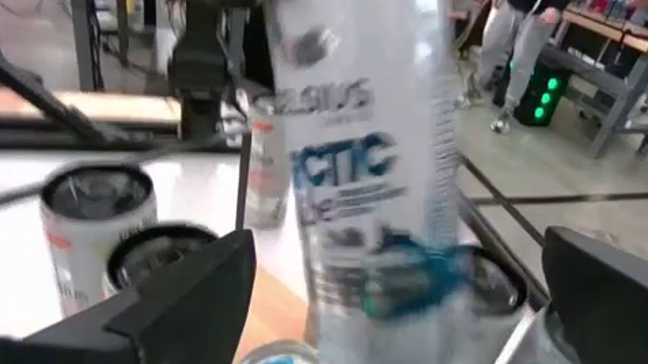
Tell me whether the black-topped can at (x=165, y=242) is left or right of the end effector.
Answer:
left
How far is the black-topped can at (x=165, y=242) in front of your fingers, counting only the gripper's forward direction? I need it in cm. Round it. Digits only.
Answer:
10
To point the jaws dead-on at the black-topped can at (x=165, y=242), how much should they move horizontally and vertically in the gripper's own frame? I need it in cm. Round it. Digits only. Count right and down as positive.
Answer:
-11, 5
